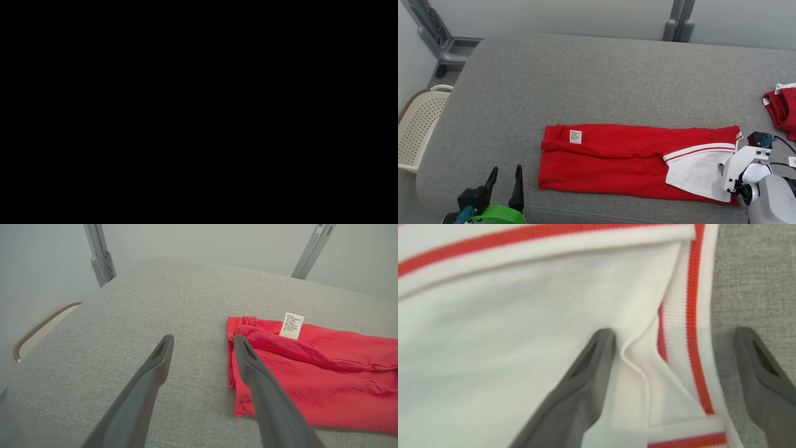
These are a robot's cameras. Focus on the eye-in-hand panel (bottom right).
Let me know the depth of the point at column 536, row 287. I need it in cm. ~9.9 cm
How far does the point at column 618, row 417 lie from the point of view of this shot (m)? ~0.100 m
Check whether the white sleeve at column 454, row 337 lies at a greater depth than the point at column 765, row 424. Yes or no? yes
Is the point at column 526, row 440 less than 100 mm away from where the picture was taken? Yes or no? yes
